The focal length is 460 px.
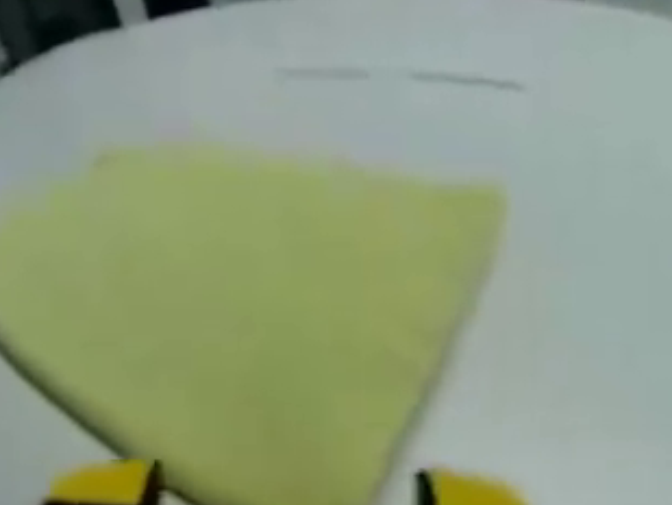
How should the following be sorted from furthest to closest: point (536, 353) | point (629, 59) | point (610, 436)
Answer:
point (629, 59), point (536, 353), point (610, 436)

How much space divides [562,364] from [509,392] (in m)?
0.027

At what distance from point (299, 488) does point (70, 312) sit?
0.176m

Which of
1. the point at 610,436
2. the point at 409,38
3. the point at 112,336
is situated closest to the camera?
the point at 610,436

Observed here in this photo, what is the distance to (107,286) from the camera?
0.823ft

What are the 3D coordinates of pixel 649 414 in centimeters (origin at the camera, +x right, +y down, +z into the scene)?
(12.8, 6.3, 14.5)

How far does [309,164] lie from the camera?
31.6 centimetres

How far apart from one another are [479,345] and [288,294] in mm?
95

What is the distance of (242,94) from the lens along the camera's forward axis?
45.0 cm

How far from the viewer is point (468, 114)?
337 millimetres

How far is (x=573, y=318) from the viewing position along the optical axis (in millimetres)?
188

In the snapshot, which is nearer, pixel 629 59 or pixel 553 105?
pixel 553 105

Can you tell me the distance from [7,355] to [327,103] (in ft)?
1.058

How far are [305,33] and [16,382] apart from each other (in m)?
0.563

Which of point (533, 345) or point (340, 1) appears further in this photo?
point (340, 1)

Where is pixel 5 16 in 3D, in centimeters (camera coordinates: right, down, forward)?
(-332.0, -250.2, 336.6)

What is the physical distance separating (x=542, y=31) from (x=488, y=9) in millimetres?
144

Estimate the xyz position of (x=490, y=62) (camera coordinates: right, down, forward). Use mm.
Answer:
(160, -189, 418)

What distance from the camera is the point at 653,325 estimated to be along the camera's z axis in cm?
17.4

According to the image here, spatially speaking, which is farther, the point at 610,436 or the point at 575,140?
the point at 575,140

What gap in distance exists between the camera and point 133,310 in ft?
0.760

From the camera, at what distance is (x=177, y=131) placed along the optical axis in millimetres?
407

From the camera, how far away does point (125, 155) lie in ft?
1.269
